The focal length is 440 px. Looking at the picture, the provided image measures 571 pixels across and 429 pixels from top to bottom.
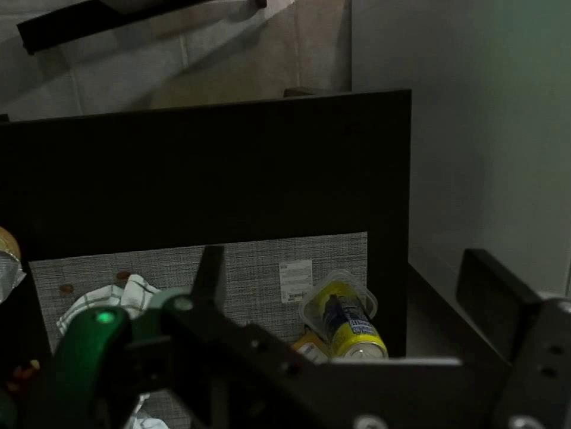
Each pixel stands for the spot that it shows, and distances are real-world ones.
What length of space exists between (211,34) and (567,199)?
0.981 m

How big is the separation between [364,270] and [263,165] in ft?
0.674

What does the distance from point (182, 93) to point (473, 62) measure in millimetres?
821

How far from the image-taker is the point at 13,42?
1.121 meters

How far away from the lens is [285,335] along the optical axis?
628mm

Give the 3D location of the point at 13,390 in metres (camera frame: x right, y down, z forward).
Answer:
(-0.383, 0.248, 0.593)

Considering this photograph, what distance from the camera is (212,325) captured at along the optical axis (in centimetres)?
10.3

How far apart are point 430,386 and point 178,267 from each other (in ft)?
1.688

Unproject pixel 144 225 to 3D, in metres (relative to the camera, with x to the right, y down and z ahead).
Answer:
(-0.181, 0.014, 0.550)

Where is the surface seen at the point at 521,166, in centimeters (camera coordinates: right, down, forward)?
(29.3, -6.0, 56.3)

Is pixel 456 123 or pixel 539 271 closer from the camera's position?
pixel 539 271

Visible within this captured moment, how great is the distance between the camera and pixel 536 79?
1.709 ft

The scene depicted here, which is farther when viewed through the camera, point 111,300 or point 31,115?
point 31,115

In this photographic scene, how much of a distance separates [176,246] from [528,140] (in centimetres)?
45.6

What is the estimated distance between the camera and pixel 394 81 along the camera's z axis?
92.0 cm

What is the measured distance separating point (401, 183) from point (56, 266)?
0.462 metres

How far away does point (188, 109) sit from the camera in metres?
0.514

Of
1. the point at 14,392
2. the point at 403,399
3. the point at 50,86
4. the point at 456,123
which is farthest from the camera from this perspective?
the point at 50,86

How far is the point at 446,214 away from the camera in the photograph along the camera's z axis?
76.4 centimetres

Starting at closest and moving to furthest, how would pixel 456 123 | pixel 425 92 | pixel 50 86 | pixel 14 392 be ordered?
pixel 14 392, pixel 456 123, pixel 425 92, pixel 50 86

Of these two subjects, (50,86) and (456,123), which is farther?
(50,86)

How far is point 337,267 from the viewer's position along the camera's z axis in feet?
1.985

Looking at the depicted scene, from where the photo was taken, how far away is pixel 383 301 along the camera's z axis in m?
0.633
